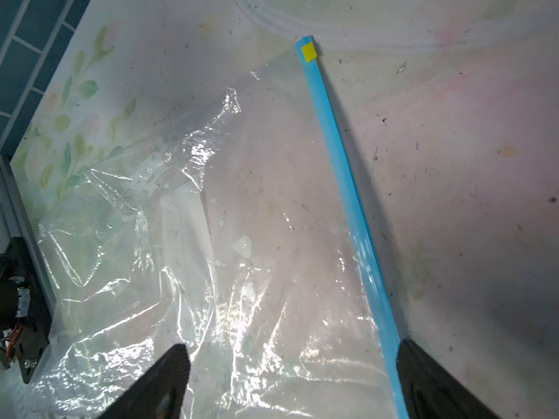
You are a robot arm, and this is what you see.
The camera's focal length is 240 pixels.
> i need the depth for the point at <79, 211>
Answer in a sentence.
That's 327 mm.
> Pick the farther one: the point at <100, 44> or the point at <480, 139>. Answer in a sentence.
The point at <100, 44> is more distant.
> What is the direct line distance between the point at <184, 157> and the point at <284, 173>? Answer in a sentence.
It comes to 120 mm.
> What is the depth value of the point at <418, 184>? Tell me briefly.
151 mm.
